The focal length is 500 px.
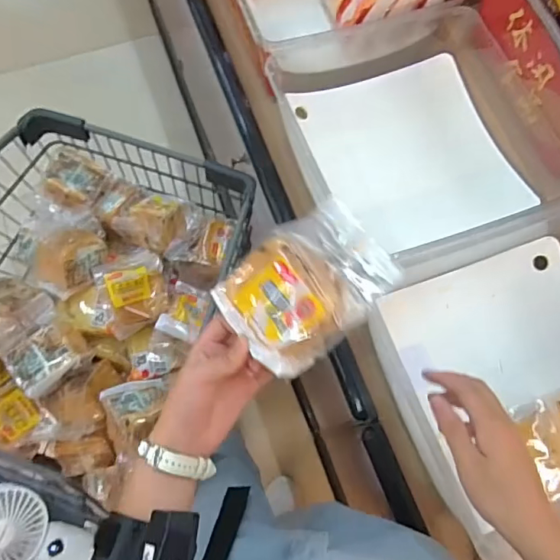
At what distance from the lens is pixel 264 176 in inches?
28.72

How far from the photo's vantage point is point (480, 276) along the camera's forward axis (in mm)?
601

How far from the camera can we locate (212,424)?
0.406 m

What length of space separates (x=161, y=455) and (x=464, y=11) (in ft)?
2.152

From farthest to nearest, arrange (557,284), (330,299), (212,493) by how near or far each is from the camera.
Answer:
(212,493) > (557,284) > (330,299)

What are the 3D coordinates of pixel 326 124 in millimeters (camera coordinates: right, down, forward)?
(64, -211, 674)

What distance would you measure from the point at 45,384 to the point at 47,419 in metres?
0.073

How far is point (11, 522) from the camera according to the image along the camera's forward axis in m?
0.528

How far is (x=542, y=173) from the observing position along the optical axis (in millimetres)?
639

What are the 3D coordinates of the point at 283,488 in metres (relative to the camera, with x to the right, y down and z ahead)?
(0.010, 0.499, 1.196)

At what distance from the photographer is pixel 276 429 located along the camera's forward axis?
1310mm

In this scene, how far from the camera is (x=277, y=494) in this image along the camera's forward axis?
118.9 centimetres

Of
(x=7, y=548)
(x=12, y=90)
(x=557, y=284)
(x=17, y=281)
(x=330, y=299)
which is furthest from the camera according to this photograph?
(x=12, y=90)

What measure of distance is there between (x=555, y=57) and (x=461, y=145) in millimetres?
147

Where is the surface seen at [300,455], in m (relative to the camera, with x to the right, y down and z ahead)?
(0.053, 0.446, 1.266)

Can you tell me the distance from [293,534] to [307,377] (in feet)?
2.425

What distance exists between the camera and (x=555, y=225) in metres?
0.590

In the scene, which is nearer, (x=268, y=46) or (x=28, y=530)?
(x=28, y=530)

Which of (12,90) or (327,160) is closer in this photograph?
(327,160)

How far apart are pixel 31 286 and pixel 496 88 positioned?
75.1 cm

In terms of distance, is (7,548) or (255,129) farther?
(255,129)

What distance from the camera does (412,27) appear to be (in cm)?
68.9

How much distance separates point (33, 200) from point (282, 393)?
0.772 metres
